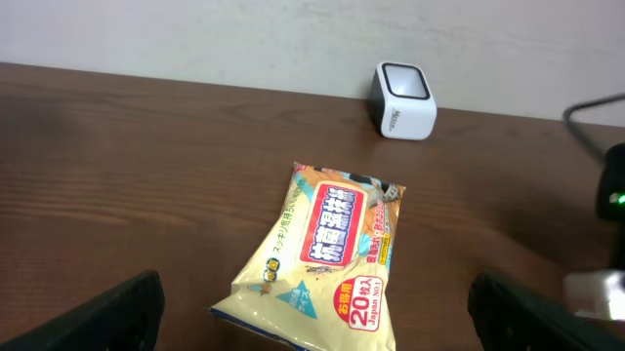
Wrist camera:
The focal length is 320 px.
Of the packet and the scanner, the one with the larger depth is the scanner.
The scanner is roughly 10.9 centimeters across.
